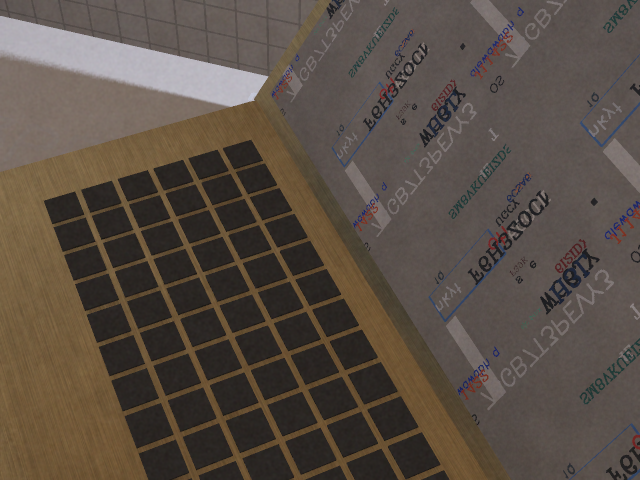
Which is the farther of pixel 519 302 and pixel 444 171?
pixel 444 171

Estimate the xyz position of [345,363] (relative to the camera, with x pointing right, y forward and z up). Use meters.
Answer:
(0.011, 0.438, -0.054)

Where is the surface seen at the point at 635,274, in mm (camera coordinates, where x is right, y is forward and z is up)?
(116, 366, -13)

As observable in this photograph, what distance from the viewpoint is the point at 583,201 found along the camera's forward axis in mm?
386

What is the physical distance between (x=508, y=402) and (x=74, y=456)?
0.178 meters

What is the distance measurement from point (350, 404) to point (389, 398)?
0.057 ft

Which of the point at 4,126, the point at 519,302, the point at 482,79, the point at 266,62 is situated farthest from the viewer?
the point at 266,62

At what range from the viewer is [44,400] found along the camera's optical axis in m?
0.423

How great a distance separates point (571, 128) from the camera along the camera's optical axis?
1.292ft

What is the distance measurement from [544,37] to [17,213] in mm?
264

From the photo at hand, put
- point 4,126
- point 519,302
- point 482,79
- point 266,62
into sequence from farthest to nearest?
point 266,62 > point 4,126 > point 482,79 > point 519,302

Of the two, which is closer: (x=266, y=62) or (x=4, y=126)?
(x=4, y=126)

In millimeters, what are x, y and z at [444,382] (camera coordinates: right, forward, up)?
(53, 427, -61)

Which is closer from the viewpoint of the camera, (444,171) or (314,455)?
(314,455)

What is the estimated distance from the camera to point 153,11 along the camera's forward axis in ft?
3.066

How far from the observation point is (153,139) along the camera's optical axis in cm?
52.6

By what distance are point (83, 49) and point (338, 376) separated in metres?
0.276

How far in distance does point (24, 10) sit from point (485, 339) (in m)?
0.727

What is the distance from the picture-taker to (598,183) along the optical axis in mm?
382

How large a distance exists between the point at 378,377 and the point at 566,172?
119mm

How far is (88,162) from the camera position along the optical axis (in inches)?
20.23

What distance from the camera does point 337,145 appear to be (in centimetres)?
49.4

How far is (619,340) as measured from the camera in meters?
0.368
